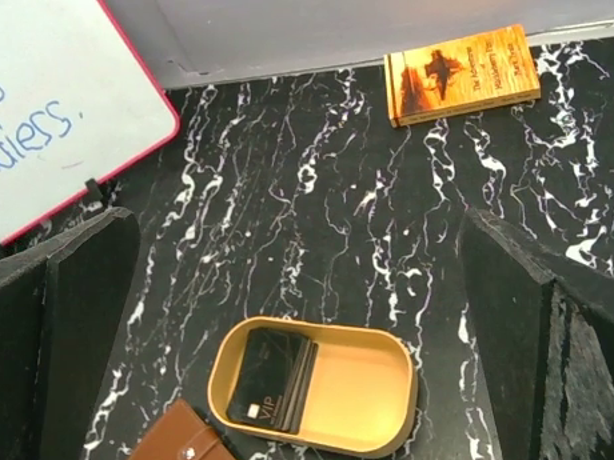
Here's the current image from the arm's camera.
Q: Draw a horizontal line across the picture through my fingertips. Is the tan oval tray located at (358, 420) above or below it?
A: below
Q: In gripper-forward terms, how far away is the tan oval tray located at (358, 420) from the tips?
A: 0.064 m
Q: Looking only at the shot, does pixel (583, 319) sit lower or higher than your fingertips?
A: lower
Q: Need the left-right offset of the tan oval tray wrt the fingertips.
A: 0.038 m to the right
